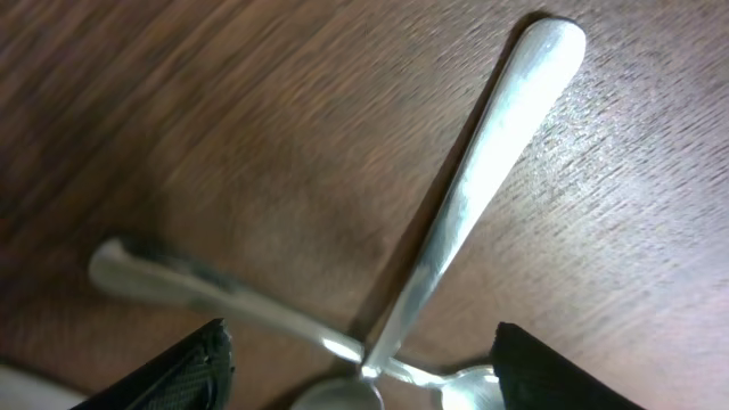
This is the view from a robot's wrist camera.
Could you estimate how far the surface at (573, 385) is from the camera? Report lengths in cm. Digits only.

6.2

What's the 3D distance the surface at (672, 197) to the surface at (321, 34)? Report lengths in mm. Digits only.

130

